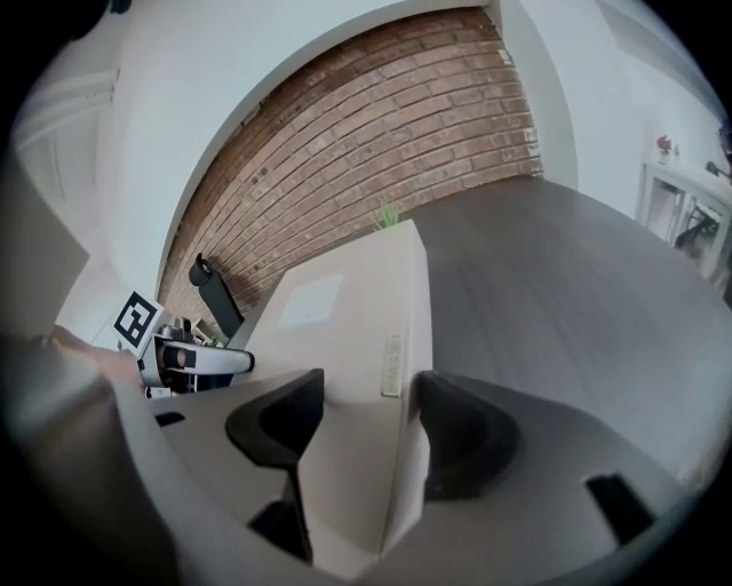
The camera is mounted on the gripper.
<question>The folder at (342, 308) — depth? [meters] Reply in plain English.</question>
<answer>The folder at (342, 308) lies at roughly 0.132 meters from the camera.</answer>
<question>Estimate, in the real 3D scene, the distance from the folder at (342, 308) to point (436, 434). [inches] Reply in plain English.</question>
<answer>From the folder at (342, 308) to point (436, 434) it is 4.0 inches.</answer>
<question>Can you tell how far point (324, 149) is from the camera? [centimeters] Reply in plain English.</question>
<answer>From where the picture was taken, point (324, 149) is about 52.5 centimeters away.</answer>
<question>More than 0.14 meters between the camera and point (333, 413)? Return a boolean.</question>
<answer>false</answer>
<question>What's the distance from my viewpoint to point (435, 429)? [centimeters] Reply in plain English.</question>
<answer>The camera is separated from point (435, 429) by 7.0 centimeters.</answer>
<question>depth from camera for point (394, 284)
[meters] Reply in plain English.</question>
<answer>Point (394, 284) lies at roughly 0.124 meters from the camera.</answer>
